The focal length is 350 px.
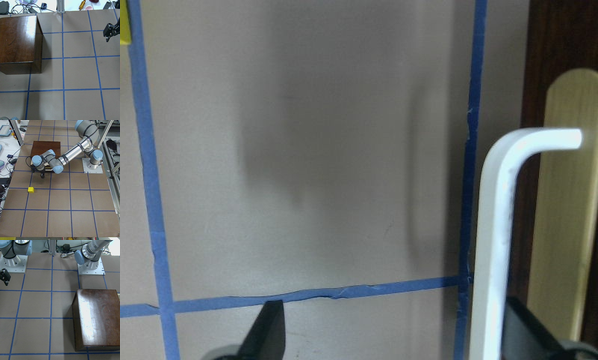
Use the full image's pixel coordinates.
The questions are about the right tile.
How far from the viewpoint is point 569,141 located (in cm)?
16.8

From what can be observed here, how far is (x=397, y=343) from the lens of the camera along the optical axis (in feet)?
1.014

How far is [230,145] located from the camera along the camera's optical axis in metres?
0.247

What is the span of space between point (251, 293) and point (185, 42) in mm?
187

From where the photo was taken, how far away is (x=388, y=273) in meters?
0.293

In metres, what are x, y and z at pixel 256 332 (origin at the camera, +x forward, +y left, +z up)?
(0.119, 0.036, -0.052)

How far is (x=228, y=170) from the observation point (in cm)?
25.0

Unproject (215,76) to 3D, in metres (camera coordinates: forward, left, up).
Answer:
(0.236, 0.099, 0.071)

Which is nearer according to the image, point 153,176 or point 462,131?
point 153,176

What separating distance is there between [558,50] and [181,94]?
0.807ft

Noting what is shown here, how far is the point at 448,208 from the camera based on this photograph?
29.2cm

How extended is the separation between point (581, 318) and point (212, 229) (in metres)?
0.236

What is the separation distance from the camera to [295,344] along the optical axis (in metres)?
0.289

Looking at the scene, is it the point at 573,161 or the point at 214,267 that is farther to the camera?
the point at 214,267

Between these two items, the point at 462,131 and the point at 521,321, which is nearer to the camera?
the point at 521,321

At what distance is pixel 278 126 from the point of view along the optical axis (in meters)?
0.251

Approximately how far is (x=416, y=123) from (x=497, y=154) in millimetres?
108
